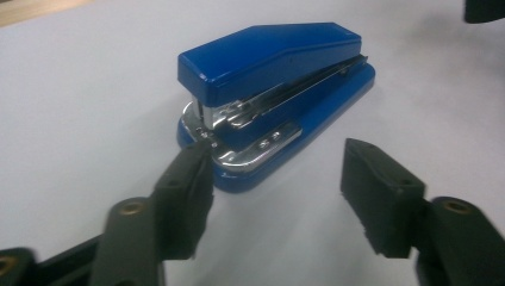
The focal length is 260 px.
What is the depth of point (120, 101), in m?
0.162
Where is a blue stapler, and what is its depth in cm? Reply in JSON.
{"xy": [274, 79], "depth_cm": 11.4}
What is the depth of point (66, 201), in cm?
12.2
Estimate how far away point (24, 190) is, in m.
0.125
